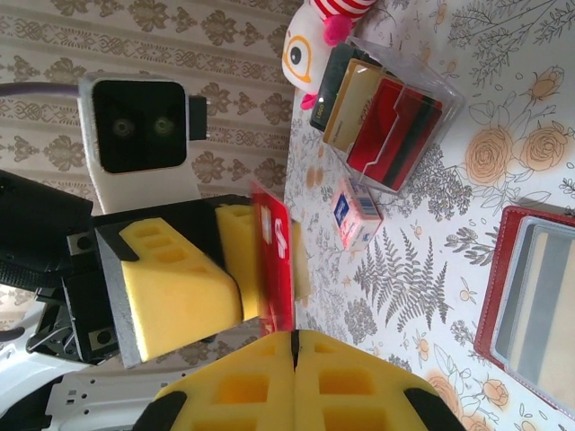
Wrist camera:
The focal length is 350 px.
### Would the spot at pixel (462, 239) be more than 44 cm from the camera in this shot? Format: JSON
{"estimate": false}

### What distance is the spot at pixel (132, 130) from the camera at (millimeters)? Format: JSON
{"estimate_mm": 161}

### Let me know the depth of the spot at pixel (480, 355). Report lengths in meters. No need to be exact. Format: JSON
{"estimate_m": 0.24}

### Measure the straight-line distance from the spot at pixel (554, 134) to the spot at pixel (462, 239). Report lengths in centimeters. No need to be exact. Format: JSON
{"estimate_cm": 9}

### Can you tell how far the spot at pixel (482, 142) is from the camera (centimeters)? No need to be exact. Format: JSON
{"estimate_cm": 25}

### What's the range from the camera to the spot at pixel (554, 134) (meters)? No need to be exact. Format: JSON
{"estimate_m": 0.20}

